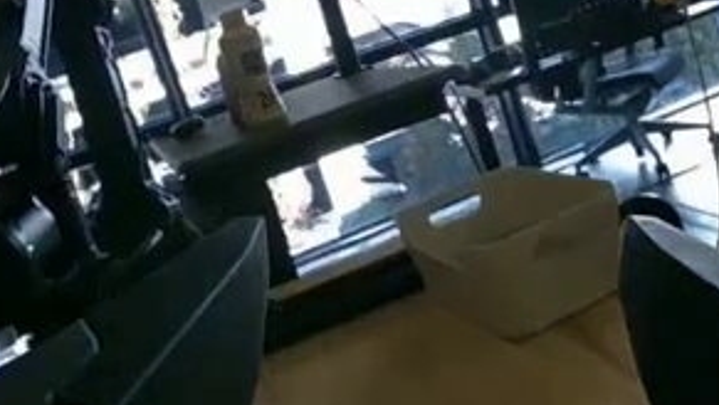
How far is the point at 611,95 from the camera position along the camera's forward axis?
3653 mm

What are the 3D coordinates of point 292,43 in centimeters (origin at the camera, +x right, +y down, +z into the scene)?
(-28.3, -68.5, 338.9)

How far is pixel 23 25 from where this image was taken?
55.6cm

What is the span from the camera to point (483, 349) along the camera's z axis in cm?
64.1

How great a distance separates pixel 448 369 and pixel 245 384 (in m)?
0.548

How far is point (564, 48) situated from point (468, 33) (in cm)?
106.1

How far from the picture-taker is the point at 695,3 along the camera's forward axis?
9.232ft

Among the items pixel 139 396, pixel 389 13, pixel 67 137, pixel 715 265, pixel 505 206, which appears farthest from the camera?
pixel 389 13

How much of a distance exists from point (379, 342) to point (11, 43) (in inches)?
15.16

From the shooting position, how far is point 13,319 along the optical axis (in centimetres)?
48.1

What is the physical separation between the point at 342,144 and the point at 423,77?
169mm

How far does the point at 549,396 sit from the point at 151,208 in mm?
374

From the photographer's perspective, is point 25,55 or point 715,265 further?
point 25,55

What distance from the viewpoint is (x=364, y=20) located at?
3595 millimetres

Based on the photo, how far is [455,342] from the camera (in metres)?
0.667

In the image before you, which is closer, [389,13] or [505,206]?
[505,206]

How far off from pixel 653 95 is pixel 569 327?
11.137 ft

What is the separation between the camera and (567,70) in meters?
2.724

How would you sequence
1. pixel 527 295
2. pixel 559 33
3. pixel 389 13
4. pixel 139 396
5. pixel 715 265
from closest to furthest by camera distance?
pixel 139 396, pixel 715 265, pixel 527 295, pixel 559 33, pixel 389 13

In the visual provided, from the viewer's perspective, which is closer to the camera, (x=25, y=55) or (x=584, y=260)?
(x=25, y=55)

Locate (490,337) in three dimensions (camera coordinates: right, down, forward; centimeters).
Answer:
(10.5, 10.6, 65.6)

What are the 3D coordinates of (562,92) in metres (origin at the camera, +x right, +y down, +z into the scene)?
(0.879, -0.479, 3.427)

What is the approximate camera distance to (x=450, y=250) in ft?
2.629
